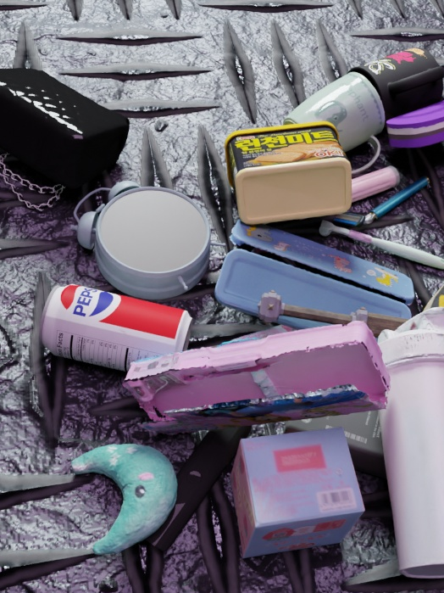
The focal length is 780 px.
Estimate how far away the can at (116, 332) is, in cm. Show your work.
Endpoints: (43, 315), (186, 347)
Actual size: about 14.0 cm
Size in pixels = sqrt((186 - 43)^2 + (347 - 315)^2) = 147 px
Depth = focal length * actual size / size in pixels = 780 * 14.0 / 147 = 74.3 cm
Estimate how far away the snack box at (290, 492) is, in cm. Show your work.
Endpoints: (233, 500), (358, 481)
Actual size: about 10.9 cm
Size in pixels = sqrt((358 - 233)^2 + (500 - 481)^2) = 126 px
Depth = focal length * actual size / size in pixels = 780 * 10.9 / 126 = 67.5 cm
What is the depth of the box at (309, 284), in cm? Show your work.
Endpoints: (224, 259), (411, 314)
Actual size: about 20.6 cm
Size in pixels = sqrt((411 - 224)^2 + (314 - 259)^2) = 195 px
Depth = focal length * actual size / size in pixels = 780 * 20.6 / 195 = 82.4 cm
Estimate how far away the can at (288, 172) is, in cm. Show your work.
Endpoints: (228, 179), (350, 163)
Actual size: about 13.6 cm
Size in pixels = sqrt((350 - 228)^2 + (179 - 163)^2) = 123 px
Depth = focal length * actual size / size in pixels = 780 * 13.6 / 123 = 86.2 cm
